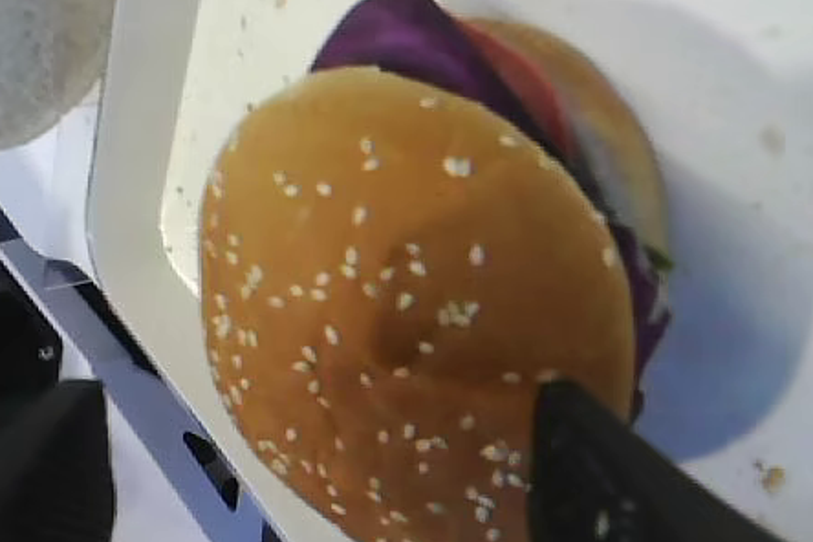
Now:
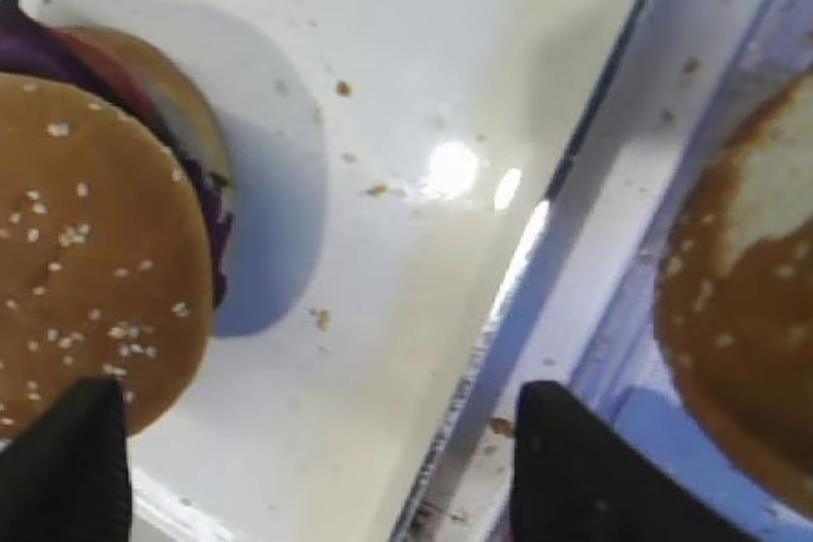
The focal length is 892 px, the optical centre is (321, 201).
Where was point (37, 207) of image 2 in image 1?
[415, 266]
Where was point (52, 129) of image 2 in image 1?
[448, 164]
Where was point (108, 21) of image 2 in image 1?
[534, 17]
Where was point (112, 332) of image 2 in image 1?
[486, 451]
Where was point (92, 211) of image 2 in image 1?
[485, 287]
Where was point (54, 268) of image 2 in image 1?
[424, 349]
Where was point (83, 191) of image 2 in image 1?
[477, 257]
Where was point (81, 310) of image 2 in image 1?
[450, 411]
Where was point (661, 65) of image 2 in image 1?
out of view
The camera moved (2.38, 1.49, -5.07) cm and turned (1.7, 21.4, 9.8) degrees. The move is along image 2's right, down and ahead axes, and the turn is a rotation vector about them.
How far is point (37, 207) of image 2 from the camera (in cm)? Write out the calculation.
Match in image 1: (415, 266)
Lens distortion: small
Without the rotation = (415, 266) rotated by (-1.7, -21.4, -9.8) degrees = (90, 307)
Shift in y = 307 - 207 = 100 px
Pixels from centre = 307 - 201 = 106 px
Depth = (focal length · move down - pixels from centre · move ahead) / shift = (892 · 1.49 - 106 · (-5.07)) / 100 = (1329.08 - (-537.42)) / 100 = 1866.5 / 100 = 18.7 cm
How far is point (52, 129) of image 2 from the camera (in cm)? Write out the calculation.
Match in image 1: (448, 164)
Lens distortion: small
Without the rotation = (448, 164) rotated by (-1.7, -21.4, -9.8) degrees = (106, 198)
Shift in y = 198 - 129 = 69 px
Pixels from centre = 198 - 201 = -3 px
Depth = (focal length · move down - pixels from centre · move ahead) / shift = (892 · 1.49 - (-3) · (-5.07)) / 69 = (1329.08 - 15.21) / 69 = 1313.87 / 69 = 19.0 cm
